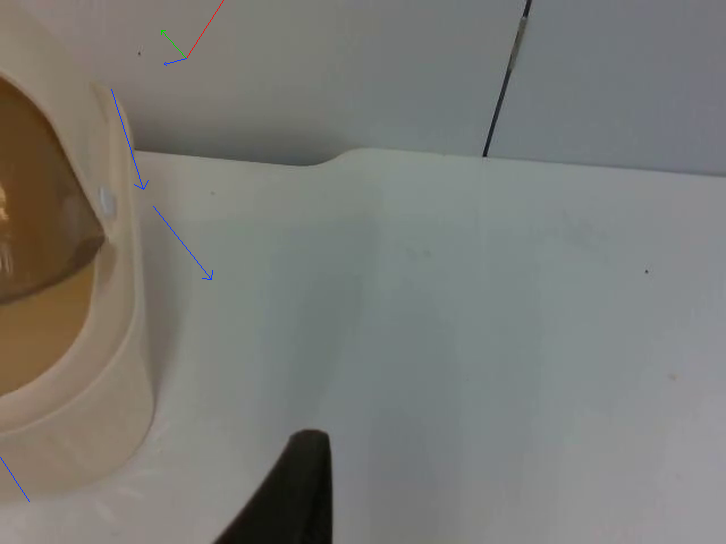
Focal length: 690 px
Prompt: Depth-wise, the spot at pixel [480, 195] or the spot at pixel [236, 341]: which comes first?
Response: spot at pixel [236, 341]

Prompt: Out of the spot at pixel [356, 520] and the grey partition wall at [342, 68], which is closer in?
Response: spot at pixel [356, 520]

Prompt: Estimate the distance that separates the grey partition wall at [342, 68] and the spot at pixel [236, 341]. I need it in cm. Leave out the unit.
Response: 22.7

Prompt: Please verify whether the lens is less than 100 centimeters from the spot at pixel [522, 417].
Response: yes

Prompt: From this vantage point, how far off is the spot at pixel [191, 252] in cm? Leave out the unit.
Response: 55.1

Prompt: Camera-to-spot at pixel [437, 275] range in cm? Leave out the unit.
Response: 54.8

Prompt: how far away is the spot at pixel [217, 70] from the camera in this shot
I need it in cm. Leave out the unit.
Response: 55.3

